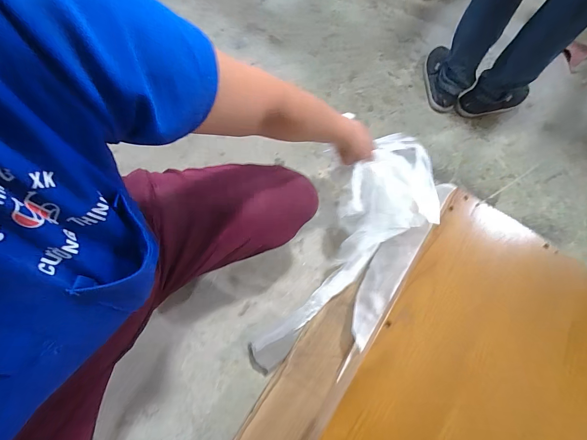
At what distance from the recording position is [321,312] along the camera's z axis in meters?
0.61

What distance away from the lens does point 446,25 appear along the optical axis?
108.6 cm

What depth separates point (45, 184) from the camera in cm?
16.2

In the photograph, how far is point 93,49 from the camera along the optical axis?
14.3 cm

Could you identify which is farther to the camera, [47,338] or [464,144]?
[464,144]

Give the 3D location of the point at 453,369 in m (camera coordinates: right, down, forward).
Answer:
(0.262, 0.246, 0.479)

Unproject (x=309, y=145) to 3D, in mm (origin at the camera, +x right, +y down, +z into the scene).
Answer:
(48, -223, 873)

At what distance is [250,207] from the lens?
1.567ft

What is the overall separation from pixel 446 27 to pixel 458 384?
1193mm

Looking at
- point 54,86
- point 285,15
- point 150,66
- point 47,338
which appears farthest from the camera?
point 285,15

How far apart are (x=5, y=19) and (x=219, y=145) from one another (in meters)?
0.78

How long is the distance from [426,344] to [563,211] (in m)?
0.75

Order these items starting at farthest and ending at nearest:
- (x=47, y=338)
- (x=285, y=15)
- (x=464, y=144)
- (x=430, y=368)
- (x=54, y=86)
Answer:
(x=285, y=15), (x=464, y=144), (x=430, y=368), (x=47, y=338), (x=54, y=86)

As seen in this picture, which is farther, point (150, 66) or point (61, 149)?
point (150, 66)

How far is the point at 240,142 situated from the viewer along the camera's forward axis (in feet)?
2.89

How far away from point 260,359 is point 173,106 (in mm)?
572

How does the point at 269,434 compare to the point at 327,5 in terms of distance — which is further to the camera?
the point at 327,5

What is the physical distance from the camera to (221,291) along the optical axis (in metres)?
0.73

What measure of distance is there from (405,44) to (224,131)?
1082 mm

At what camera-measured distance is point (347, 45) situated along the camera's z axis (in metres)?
1.07

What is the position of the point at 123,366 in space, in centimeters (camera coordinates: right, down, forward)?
(-37.5, 32.2, 64.3)

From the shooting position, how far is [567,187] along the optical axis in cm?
91.1

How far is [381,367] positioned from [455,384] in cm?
11.8
